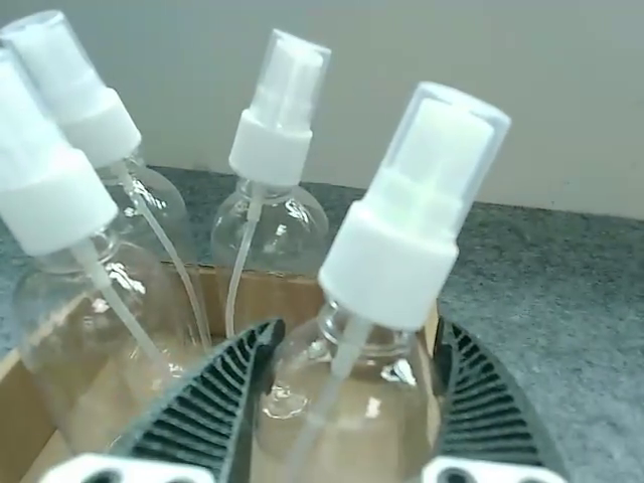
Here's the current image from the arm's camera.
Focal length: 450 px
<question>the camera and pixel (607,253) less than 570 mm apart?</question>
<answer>Yes</answer>
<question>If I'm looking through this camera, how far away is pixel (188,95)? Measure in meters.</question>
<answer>0.351 m</answer>
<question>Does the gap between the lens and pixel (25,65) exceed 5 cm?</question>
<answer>Yes</answer>
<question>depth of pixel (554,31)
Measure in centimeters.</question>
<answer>28.1 cm</answer>
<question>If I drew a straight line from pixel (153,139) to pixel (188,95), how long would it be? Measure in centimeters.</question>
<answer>5.4 cm</answer>
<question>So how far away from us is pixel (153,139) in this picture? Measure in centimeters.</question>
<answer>37.8 cm</answer>
